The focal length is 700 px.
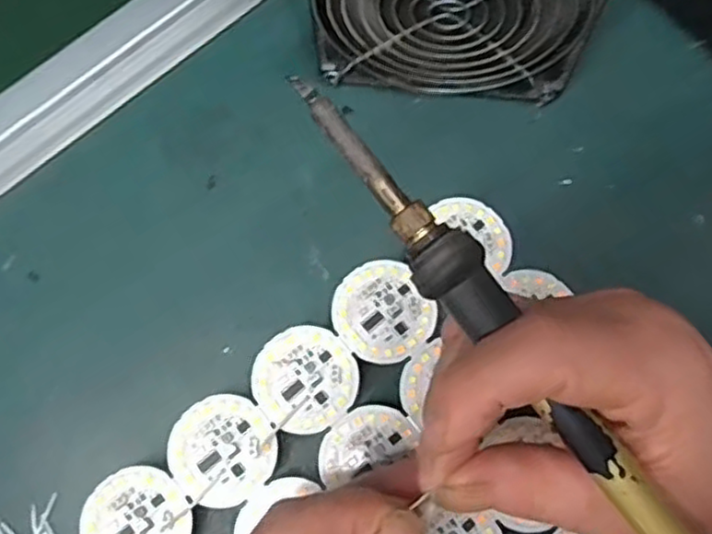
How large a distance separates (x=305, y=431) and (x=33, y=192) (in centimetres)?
17.9

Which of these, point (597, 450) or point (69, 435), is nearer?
point (597, 450)

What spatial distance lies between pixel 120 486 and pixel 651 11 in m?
0.34

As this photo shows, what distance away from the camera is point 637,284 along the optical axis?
327mm

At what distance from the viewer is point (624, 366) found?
18.1 cm

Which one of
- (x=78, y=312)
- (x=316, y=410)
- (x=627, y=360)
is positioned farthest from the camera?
(x=78, y=312)

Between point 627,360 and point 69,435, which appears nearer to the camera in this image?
point 627,360

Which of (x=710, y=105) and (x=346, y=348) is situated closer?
(x=346, y=348)

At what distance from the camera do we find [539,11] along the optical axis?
0.28 meters

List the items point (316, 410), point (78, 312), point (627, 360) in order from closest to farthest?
1. point (627, 360)
2. point (316, 410)
3. point (78, 312)

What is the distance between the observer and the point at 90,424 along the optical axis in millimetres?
312

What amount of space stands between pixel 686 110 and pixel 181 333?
0.27 m

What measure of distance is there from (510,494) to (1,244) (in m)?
0.26

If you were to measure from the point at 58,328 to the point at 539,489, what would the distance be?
22.8cm

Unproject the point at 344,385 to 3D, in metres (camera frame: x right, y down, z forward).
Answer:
(-0.005, 0.051, 0.297)

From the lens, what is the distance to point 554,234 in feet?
1.09

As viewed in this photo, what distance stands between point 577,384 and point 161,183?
0.23 meters

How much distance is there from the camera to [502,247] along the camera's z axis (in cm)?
31.0

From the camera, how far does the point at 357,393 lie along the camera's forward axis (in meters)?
0.30

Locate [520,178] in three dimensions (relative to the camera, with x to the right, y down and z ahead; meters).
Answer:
(0.080, -0.043, 0.338)

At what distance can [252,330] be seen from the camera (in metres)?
0.32

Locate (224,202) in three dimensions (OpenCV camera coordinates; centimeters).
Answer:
(-6.3, -3.1, 33.5)

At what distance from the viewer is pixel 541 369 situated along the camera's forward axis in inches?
7.03
